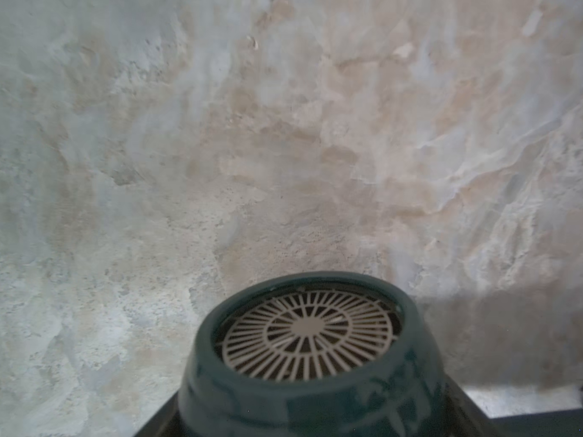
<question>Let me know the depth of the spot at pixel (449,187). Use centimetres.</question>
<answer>Maybe 11.3 centimetres.</answer>
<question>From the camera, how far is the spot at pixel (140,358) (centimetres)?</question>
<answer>Somewhere near 14.3 centimetres.</answer>
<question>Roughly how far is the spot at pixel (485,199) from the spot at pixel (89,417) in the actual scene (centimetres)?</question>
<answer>Best guess: 20.9 centimetres.</answer>
